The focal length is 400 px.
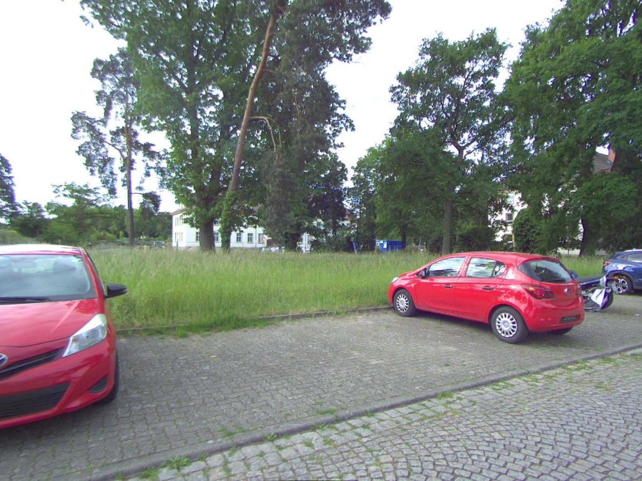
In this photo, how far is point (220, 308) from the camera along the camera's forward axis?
7.85m

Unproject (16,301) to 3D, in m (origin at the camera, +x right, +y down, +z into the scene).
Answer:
(-2.68, 0.52, 3.43)

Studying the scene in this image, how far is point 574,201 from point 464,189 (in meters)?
8.38

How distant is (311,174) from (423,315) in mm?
47751

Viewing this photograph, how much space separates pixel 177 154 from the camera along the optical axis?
27776mm

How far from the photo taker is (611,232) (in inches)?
1839

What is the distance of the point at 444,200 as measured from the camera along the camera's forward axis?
32.1 metres

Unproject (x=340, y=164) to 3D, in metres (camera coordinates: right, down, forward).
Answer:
(3.00, -11.12, 60.61)

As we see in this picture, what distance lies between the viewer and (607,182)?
29279mm

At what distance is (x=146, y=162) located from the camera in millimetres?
43669

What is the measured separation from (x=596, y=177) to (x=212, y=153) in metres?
28.5

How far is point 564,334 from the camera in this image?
720cm

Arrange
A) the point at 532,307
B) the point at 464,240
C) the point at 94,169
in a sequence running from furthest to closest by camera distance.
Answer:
1. the point at 94,169
2. the point at 464,240
3. the point at 532,307

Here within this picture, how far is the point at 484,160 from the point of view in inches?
1144

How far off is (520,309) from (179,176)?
26631 mm

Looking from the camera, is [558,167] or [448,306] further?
[558,167]

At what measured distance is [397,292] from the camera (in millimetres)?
8956

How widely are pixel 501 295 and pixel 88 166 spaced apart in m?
45.2

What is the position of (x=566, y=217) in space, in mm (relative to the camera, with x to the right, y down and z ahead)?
(19071, -1724, 31069)

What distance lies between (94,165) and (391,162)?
31820 millimetres

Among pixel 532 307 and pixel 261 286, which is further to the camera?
pixel 261 286

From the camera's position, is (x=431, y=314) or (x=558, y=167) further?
(x=558, y=167)

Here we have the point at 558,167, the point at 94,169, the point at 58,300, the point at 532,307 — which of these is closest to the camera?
the point at 58,300
